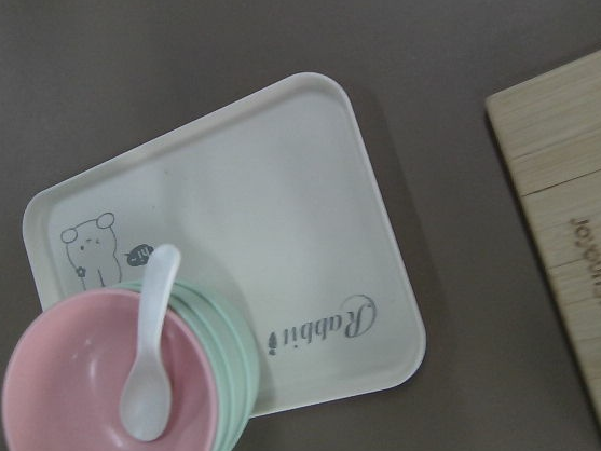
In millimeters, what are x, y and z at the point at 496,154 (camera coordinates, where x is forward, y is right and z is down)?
(310, 123, -44)

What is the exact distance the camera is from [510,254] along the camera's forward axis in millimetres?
309

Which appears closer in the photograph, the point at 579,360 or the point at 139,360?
the point at 579,360

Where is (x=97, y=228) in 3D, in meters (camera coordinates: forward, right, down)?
(0.415, -0.168, 0.002)

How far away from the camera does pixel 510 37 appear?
1.016 ft

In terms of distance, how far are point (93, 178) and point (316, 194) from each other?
19.3cm

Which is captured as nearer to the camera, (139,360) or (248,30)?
(139,360)

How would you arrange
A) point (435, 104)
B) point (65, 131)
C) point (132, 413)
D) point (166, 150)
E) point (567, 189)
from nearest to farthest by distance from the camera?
1. point (567, 189)
2. point (435, 104)
3. point (132, 413)
4. point (166, 150)
5. point (65, 131)

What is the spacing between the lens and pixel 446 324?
325 mm

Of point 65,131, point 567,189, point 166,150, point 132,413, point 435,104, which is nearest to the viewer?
point 567,189

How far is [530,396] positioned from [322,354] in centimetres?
13.5

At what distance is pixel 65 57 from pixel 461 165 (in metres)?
0.336

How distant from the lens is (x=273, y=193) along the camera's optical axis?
0.360m

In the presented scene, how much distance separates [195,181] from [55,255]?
0.152 m

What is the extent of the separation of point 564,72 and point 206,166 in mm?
248

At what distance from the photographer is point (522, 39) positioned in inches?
12.13

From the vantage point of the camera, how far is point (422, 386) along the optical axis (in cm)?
33.2

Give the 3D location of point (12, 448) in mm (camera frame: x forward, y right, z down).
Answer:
(322, -184, 142)

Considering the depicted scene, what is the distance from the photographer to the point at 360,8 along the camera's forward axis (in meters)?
0.334

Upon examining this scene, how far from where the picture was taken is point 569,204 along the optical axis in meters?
0.293

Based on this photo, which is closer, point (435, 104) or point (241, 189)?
point (435, 104)

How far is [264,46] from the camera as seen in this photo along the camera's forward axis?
358 millimetres

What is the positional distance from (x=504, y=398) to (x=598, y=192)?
0.138m
